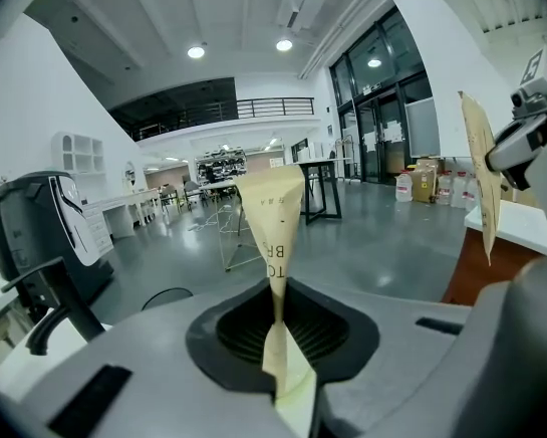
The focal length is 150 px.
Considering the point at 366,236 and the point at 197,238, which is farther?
the point at 197,238

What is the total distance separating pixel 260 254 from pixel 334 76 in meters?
6.732

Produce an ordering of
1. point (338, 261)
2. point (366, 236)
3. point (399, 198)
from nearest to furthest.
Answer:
1. point (338, 261)
2. point (366, 236)
3. point (399, 198)

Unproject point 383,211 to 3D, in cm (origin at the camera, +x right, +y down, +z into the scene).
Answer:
(155.7, -8.0, 186.1)

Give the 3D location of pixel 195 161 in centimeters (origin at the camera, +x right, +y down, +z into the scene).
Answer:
(-307.1, -221.1, 525.5)

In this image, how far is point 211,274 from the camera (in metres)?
1.127

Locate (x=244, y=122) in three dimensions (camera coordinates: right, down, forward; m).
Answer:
(-1.110, -3.634, 4.970)

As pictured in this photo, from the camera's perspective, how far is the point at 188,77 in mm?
4002

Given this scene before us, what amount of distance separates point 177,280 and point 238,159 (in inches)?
213.50

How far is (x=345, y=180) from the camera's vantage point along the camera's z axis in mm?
5309

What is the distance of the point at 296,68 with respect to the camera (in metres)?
4.620

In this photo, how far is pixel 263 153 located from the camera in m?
9.259

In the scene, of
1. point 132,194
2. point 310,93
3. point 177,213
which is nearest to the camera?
point 132,194

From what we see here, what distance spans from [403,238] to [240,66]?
24.389 feet

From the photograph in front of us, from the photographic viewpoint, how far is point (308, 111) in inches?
217.66

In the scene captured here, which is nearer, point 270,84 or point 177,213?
point 177,213

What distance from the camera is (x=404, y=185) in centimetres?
204.1

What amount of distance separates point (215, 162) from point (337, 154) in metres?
4.771

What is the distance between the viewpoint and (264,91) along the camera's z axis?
496.4cm

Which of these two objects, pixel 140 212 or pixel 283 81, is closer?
pixel 140 212

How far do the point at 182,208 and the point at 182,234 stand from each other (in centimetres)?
282.5

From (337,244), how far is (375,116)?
14.142ft

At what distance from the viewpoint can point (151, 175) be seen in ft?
25.920
